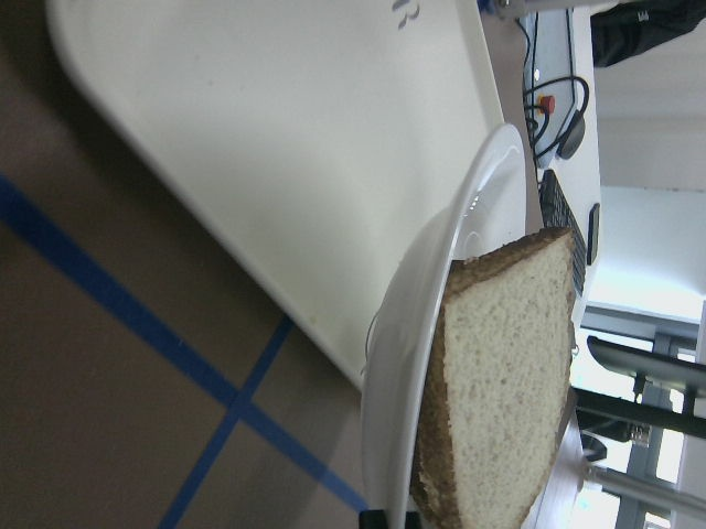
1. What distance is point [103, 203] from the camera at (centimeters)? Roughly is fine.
18 centimeters
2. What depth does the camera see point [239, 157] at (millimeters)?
224 millimeters
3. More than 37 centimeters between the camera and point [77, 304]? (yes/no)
no
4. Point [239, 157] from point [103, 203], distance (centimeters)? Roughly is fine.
6 centimeters
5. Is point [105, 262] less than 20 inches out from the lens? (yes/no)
yes
